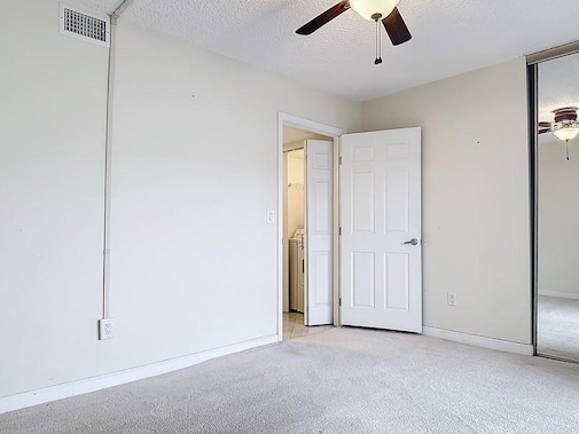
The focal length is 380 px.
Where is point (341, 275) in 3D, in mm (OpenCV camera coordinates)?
(574, 645, 4155)

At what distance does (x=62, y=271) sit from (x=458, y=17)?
9.95ft

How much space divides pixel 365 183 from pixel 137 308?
249 centimetres

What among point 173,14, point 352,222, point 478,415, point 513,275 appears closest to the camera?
point 478,415

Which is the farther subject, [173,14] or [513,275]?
[513,275]

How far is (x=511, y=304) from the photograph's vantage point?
3136 mm

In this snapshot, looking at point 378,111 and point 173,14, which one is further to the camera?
point 378,111

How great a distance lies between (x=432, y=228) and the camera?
370 centimetres

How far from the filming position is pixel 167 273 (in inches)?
113

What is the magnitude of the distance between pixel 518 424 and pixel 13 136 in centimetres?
320

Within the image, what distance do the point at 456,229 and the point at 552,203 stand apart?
0.80 meters

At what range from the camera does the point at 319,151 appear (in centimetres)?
431

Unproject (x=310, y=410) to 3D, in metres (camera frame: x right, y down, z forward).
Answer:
(0.12, 1.10, 2.13)

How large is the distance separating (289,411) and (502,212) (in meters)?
2.44

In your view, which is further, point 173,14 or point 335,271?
point 335,271

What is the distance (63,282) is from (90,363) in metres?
0.55

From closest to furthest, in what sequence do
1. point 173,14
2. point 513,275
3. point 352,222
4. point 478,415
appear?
point 478,415
point 173,14
point 513,275
point 352,222

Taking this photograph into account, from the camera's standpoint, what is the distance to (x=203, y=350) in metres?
3.04

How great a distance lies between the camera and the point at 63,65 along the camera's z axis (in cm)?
250

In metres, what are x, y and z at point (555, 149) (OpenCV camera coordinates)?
(2.18, -0.55, 3.02)

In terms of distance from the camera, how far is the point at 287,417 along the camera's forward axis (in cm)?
206

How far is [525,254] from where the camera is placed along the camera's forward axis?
307 centimetres

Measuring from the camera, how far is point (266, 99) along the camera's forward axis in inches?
140
